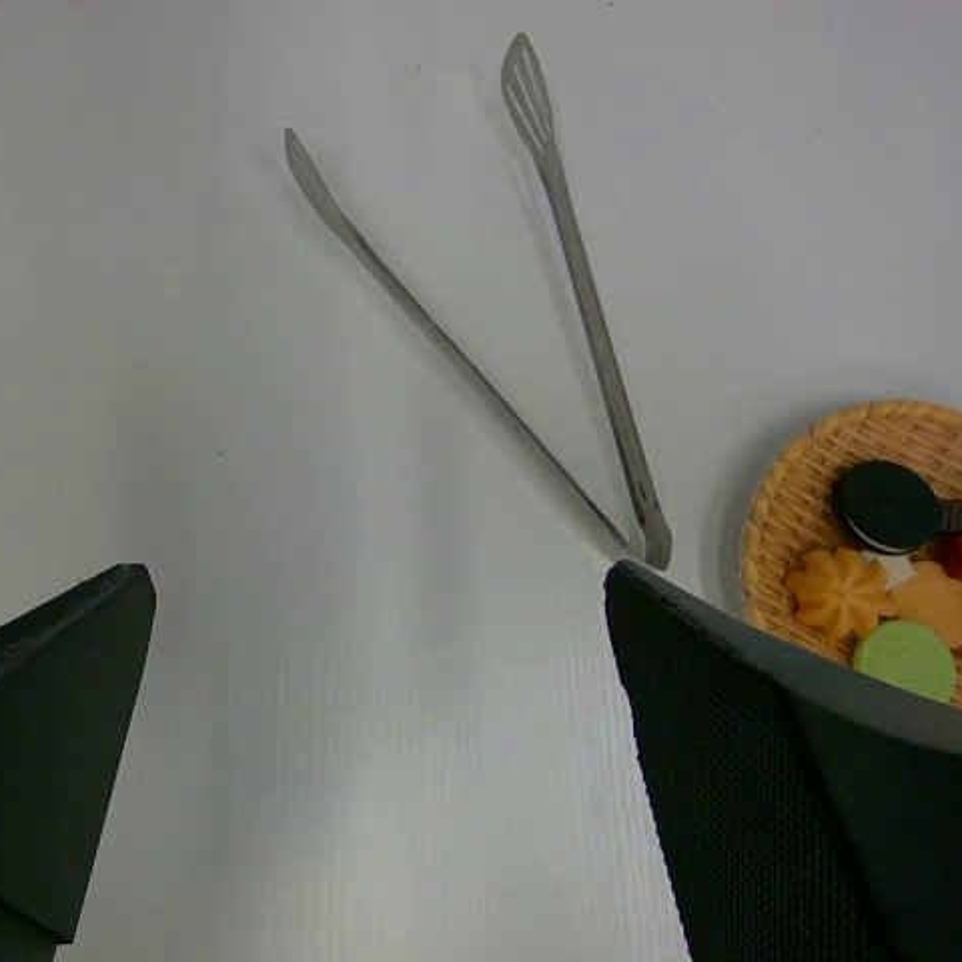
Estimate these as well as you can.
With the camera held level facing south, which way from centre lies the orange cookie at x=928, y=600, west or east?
West.
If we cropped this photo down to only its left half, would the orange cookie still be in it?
No.
